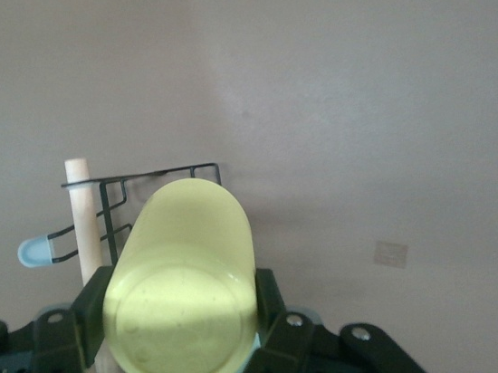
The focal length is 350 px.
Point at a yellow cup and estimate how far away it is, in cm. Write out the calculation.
Position in the image: (181, 301)
Opposite edges: (112, 275), (253, 275)
Size in pixels = 253 − 112 = 141 px
True size ≈ 5.4 cm
Depth = focal length × true size ÷ size in pixels = 350 × 5.4 ÷ 141 = 13.4 cm
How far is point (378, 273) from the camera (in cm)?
34.7
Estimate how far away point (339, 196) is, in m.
0.353
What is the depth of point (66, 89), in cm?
40.1
